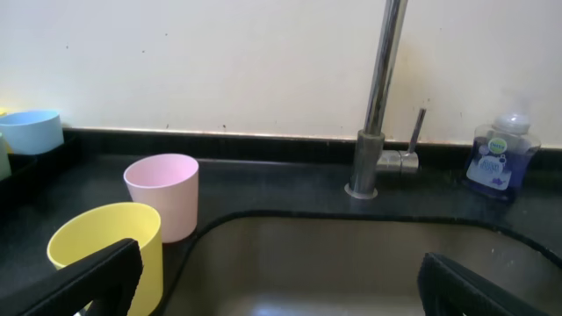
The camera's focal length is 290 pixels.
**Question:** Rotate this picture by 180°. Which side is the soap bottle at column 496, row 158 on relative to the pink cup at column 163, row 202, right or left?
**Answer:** left

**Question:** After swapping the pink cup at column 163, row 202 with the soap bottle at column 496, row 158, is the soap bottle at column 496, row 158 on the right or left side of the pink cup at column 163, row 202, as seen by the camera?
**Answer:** left

